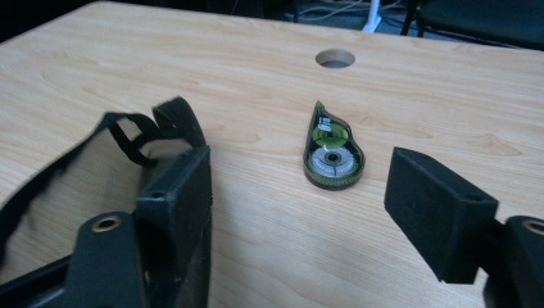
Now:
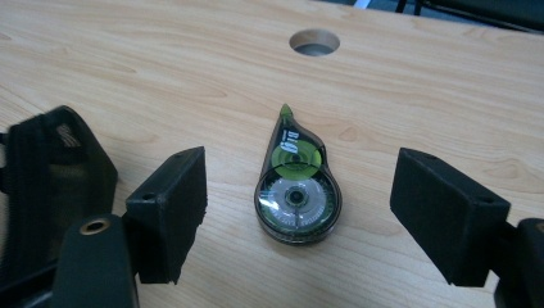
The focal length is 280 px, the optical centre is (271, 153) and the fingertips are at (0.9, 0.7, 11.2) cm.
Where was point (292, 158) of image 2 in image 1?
[327, 134]
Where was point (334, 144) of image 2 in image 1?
[355, 128]
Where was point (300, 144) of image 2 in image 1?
[332, 125]
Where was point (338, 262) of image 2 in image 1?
[364, 199]
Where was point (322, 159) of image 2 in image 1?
[349, 135]
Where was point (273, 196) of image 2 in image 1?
[316, 158]
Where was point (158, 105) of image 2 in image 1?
[220, 106]
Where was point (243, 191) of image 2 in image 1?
[292, 159]
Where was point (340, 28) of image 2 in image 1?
[354, 48]
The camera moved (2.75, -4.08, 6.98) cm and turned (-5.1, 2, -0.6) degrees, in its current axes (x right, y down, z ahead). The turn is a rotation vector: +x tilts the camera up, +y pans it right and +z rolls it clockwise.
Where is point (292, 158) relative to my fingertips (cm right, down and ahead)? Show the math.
In image 1: (327, 134)
Lens distortion: small
Corrected for the turn = (327, 134) rotated by (5.1, -2, 0.6) degrees = (318, 109)
Parallax in y = 109 - 158 = -49 px
Pixels from centre = 109 - 153 = -44 px
Depth = (focal length * move down - pixels from centre * move ahead) / parallax = (280 * (-4.08) - (-44) * 6.98) / (-49) = (-1142.4 - (-307.12)) / (-49) = -835.28 / (-49) = 17.0 cm
Right of the camera = (x - centre x) * depth / focal length = (292 - 271) * 17.0 / 280 = 1.3 cm
Down from the camera = (y - centre y) * depth / focal length = (158 - 153) * 17.0 / 280 = 0.3 cm
Offset = (right, down, depth) - fingertips = (1.3, 0.3, 17.0) - (0.9, 0.7, 11.2) = (0.4, -0.4, 5.8) cm
Would closing now pinch that exact spot? no
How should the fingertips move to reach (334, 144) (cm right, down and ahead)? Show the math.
In image 1: (355, 128)
Lens distortion: small
Corrected for the turn = (355, 128) rotated by (5.1, -2, 0.6) degrees = (346, 104)
Parallax in y = 104 - 144 = -40 px
Pixels from centre = 104 - 153 = -49 px
Depth = (focal length * move down - pixels from centre * move ahead) / parallax = (280 * (-4.08) - (-49) * 6.98) / (-40) = (-1142.4 - (-342.02)) / (-40) = -800.38 / (-40) = 20.0 cm
Right of the camera = (x - centre x) * depth / focal length = (334 - 271) * 20.0 / 280 = 4.5 cm
Down from the camera = (y - centre y) * depth / focal length = (144 - 153) * 20.0 / 280 = -0.6 cm
Offset = (right, down, depth) - fingertips = (4.5, -0.6, 20.0) - (0.9, 0.7, 11.2) = (3.6, -1.3, 8.8) cm
Would closing now pinch that exact spot? no
